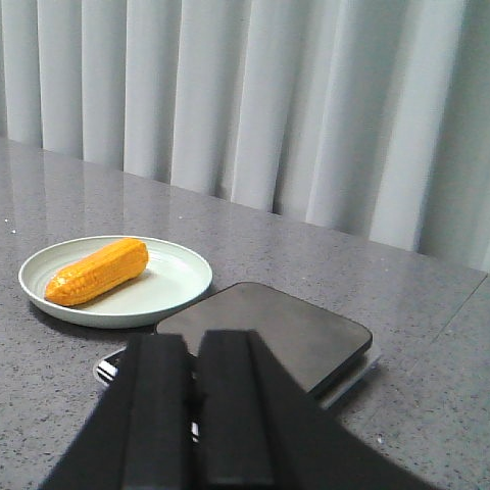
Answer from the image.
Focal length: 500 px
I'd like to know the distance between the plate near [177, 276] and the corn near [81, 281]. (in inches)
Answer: 4.9
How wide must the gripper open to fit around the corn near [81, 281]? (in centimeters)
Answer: 4.3
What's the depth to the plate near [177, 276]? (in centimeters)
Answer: 57.0
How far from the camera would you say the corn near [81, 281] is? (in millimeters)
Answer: 489
